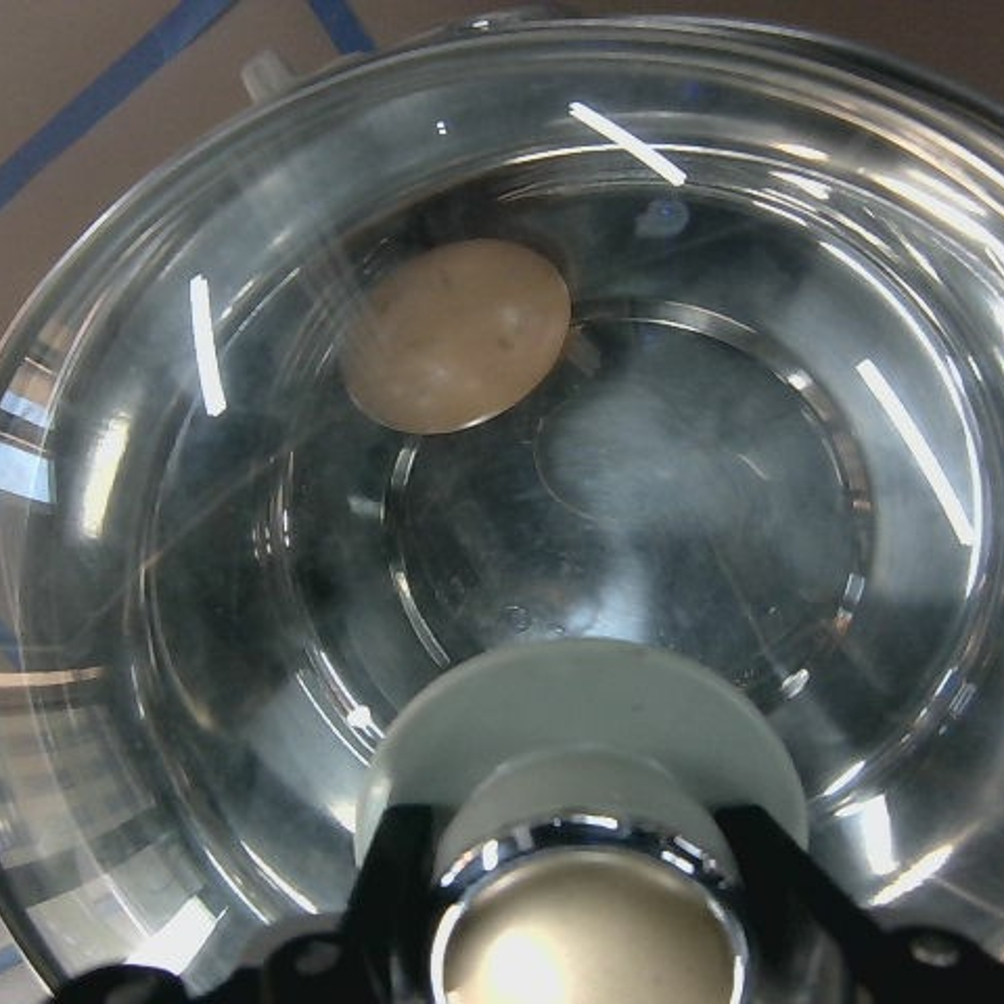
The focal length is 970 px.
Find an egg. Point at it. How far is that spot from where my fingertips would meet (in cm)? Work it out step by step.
Where the fingertips would meet: at (575, 858), depth ≈ 16.0 cm
Egg: at (463, 329), depth ≈ 22.7 cm
Ahead = object depth - fingertip depth = 22.7 - 16.0 = 6.7 cm
Right of the fingertips ≈ -2.2 cm
Down from the fingertips ≈ -9.9 cm
Straight-line distance = √(ahead² + right² + down²) = √(6.7² + (-2.2)² + (-9.9)²) = 12.2 cm
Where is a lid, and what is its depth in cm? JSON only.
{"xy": [829, 448], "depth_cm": 26.0}
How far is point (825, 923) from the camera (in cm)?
11.6
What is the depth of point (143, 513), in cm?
21.3
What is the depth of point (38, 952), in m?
0.20
